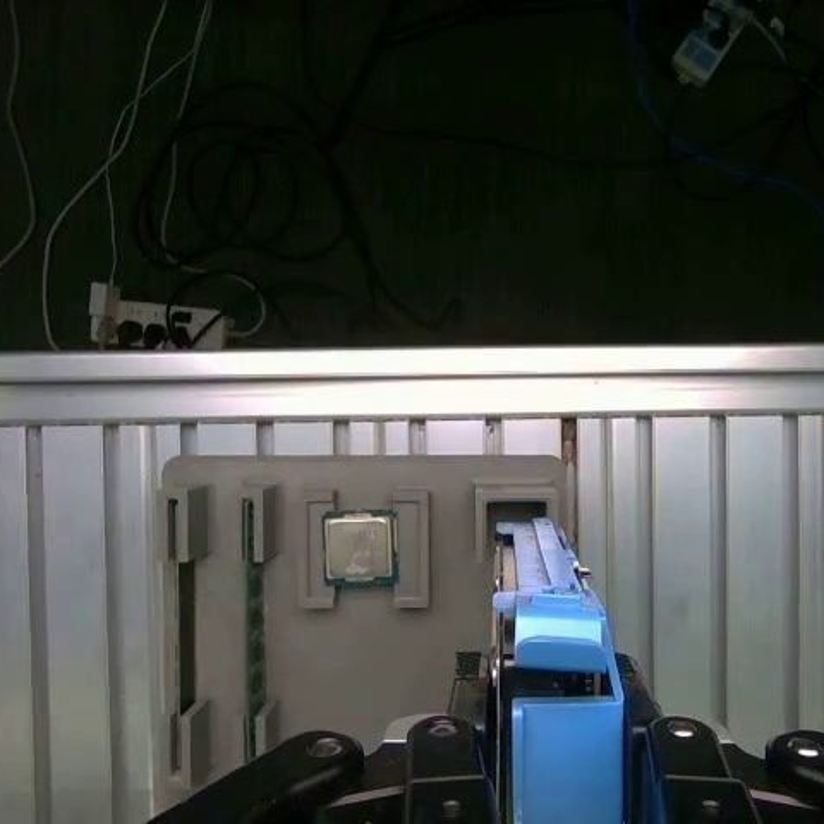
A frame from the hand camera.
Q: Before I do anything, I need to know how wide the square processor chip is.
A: 3 cm
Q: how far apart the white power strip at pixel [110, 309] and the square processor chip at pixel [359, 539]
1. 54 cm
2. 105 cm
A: 2
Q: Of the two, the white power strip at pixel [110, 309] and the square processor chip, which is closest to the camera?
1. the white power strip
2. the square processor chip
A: 2
